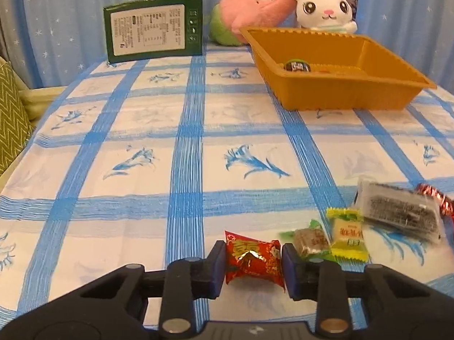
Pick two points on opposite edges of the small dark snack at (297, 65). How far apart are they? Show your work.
Actual size ≈ 4.2 cm
Edges: (284, 65), (310, 66)
Size in pixels = √((310 − 284)² + (66 − 65)²) = 26 px
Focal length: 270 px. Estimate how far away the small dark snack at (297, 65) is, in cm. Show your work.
Distance = focal length × actual size ÷ size in pixels = 270 × 4.2 ÷ 26 = 43.6 cm
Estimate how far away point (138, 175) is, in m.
0.234
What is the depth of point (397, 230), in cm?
20.2
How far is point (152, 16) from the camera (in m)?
0.425
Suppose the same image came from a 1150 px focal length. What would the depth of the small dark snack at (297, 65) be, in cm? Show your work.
Distance = focal length × actual size ÷ size in pixels = 1150 × 4.2 ÷ 26 = 185.8 cm
